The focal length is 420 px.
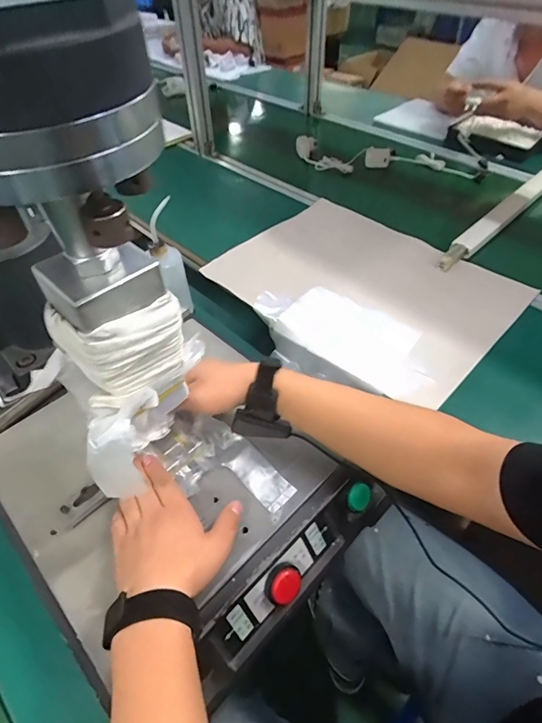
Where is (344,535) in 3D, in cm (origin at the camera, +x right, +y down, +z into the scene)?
(9.4, 22.1, 53.2)

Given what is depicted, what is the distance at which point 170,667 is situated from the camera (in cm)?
30.4

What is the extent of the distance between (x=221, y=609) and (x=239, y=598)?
0.068 ft

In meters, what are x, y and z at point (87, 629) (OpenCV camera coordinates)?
(-0.176, 0.258, 0.401)

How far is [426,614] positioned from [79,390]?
53.8cm

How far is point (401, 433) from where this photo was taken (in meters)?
0.419

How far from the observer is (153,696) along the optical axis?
0.289m

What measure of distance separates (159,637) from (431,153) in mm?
1225

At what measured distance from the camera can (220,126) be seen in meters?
2.382

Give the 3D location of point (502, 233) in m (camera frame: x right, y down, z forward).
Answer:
(0.459, -0.254, 0.825)

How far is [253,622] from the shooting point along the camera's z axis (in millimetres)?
446

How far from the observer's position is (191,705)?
0.973 ft

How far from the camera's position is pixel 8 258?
1.734 ft

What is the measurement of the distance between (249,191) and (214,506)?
0.858 m

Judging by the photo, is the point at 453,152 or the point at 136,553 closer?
the point at 136,553

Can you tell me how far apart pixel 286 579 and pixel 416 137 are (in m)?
1.212

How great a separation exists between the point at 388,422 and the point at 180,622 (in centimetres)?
25.7

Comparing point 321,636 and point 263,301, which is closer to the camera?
point 263,301

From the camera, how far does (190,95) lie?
1085 mm

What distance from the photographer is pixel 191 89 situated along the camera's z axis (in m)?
1.069

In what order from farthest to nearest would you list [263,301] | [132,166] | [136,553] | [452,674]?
[263,301], [452,674], [136,553], [132,166]

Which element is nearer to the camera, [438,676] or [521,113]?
[438,676]

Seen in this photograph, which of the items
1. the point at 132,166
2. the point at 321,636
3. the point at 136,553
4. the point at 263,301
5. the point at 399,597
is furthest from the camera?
the point at 321,636
